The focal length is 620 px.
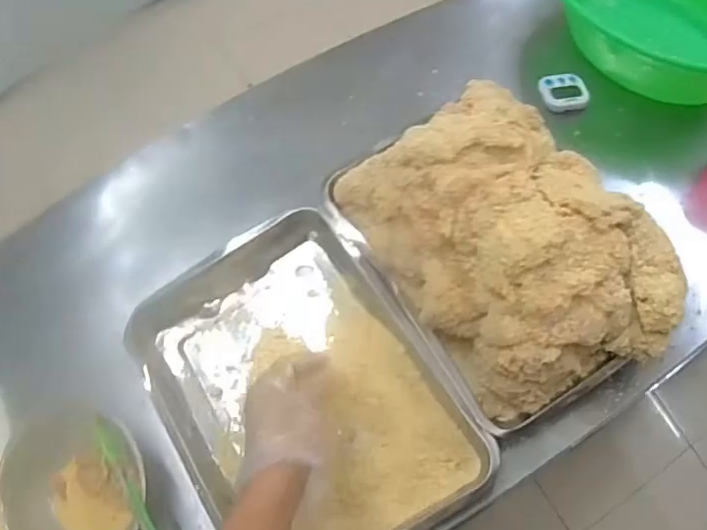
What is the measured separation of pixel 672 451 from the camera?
4.409ft

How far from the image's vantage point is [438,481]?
0.59m

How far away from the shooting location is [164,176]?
2.845ft

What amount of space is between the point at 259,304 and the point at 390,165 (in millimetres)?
226

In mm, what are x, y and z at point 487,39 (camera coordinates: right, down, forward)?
(207, -355, 899)

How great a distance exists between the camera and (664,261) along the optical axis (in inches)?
22.67

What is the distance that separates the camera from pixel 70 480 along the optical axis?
0.63 meters

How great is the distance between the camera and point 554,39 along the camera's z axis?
885 millimetres

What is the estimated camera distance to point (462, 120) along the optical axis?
632mm

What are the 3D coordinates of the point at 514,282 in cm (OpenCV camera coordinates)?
(14.8, 1.5, 55.1)

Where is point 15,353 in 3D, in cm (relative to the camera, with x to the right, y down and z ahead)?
(-45.8, 10.9, 73.4)

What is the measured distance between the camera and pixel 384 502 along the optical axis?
58.5 centimetres

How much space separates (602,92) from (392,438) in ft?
1.94

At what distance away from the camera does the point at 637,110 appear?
32.05 inches
